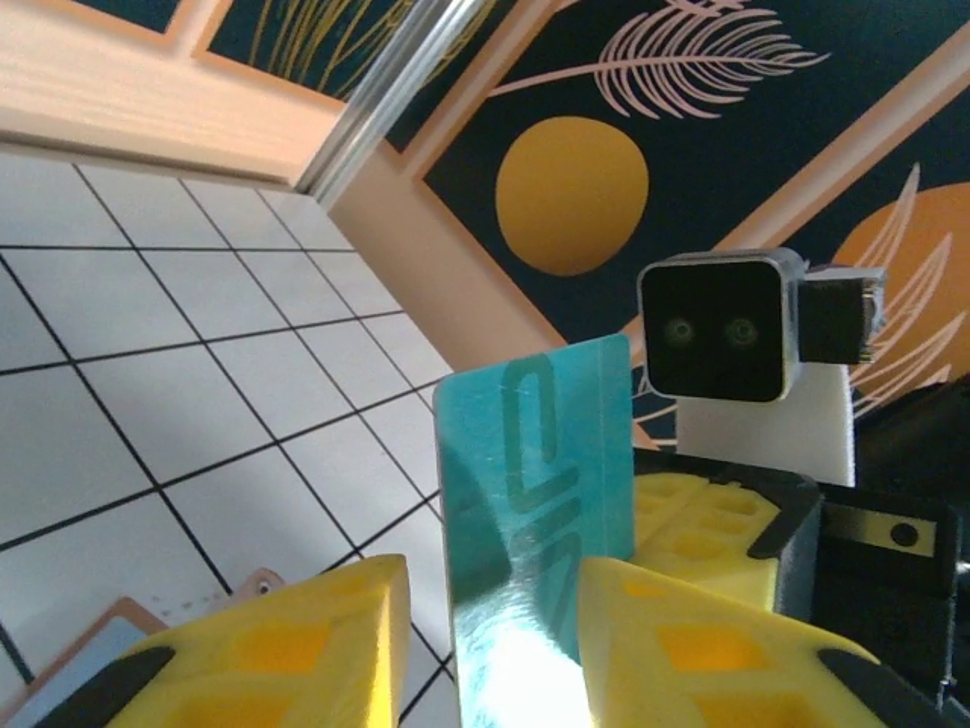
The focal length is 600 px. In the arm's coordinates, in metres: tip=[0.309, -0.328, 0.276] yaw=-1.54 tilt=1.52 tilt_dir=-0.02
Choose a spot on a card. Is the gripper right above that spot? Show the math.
Card: pixel (531, 472)
Going straight down, the gripper lands at: (491, 585)
Error right in the picture ≈ -0.006 m, after correcting for the viewing angle (in raw pixels, the point is right of the landing spot)
Error up in the picture ≈ 0.009 m
Picture right, in the arm's axes = (cos(yaw), sin(yaw)) = (cos(-1.54), sin(-1.54)) = (0.031, -1.000)
Picture up, in the arm's axes = (-sin(yaw), cos(yaw)) = (1.000, 0.031)
Move = error right * picture right + error up * picture up = -0.006 * (0.031, -1.000) + 0.009 * (1.000, 0.031) = (0.009, 0.006) m
Goal = tip + move = (0.309, -0.328) + (0.009, 0.006) = (0.318, -0.322) m
Length of the move = sqrt(0.009^2 + 0.006^2) = 0.011 m
Lined up (within 0.02 m)? 0.011 < 0.02, so yes
